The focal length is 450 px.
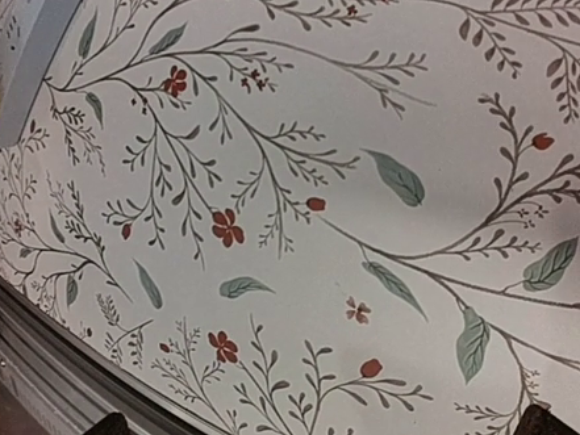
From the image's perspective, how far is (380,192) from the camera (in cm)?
15.8

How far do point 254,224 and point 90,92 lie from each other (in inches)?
5.50

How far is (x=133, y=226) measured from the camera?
24.0 centimetres

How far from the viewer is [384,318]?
166 mm

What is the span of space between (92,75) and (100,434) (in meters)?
0.22

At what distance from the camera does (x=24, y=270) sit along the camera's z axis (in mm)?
345

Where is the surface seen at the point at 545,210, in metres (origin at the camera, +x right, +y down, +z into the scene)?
(0.081, -0.002, 0.127)

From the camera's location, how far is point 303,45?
163 millimetres

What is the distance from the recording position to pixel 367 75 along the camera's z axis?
152 millimetres

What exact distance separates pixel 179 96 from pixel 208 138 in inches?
1.08

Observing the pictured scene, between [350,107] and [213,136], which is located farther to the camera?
[213,136]

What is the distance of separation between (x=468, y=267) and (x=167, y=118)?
0.15 meters

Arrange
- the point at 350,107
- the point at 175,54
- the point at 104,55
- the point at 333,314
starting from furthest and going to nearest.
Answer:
the point at 104,55 > the point at 175,54 > the point at 333,314 > the point at 350,107

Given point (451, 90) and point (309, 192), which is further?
point (309, 192)

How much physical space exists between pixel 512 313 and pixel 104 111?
8.96 inches

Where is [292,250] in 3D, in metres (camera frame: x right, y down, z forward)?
(0.001, 0.013, 0.184)

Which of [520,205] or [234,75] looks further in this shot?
[234,75]

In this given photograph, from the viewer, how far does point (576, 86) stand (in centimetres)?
11.4

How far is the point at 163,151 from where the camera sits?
0.708 ft

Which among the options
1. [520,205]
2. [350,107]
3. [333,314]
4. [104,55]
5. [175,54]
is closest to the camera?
[520,205]

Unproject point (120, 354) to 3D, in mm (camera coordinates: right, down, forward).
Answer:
(-114, 91, 277)

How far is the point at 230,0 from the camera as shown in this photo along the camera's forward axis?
0.18m

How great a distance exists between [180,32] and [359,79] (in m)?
0.10
